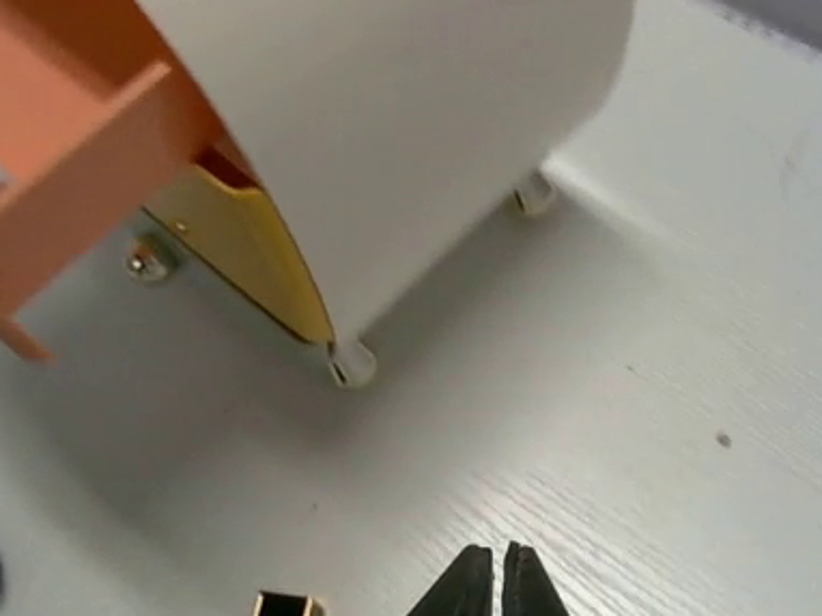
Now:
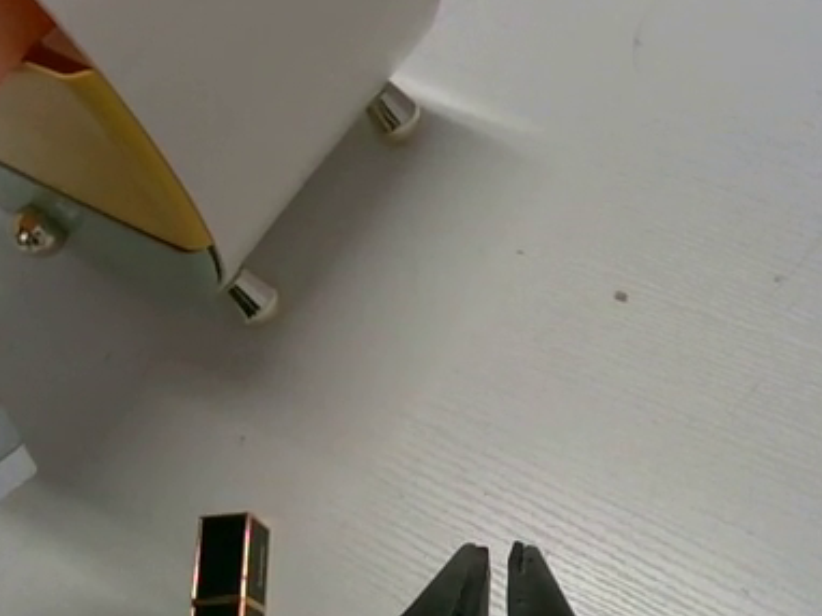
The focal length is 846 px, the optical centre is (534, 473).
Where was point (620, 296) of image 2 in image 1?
[723, 439]
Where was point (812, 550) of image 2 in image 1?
out of view
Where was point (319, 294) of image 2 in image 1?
[418, 366]
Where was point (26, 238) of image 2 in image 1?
[139, 265]
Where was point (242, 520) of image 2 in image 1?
[301, 605]
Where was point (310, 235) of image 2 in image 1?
[419, 301]
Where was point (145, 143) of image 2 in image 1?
[293, 248]
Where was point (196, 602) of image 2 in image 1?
out of view
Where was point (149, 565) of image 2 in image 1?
out of view
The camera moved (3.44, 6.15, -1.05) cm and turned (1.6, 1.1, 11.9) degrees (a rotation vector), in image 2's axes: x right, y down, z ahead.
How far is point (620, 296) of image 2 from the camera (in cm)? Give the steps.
Same point in image 1: (723, 439)
Lens distortion: small
Without the rotation = (723, 439) rotated by (-1.6, -1.1, -11.9) degrees = (697, 426)
Shift in y = 426 - 296 = 130 px
Pixels from centre = 426 - 473 = -47 px
Depth = (focal length · move down - pixels from centre · move ahead) / shift = (846 · 6.15 - (-47) · (-1.05)) / 130 = (5202.9 - 49.35) / 130 = 5153.55 / 130 = 39.6 cm
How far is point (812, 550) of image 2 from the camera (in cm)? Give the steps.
Same point in image 1: out of view, so can't triangulate
Depth ≈ 34.2 cm
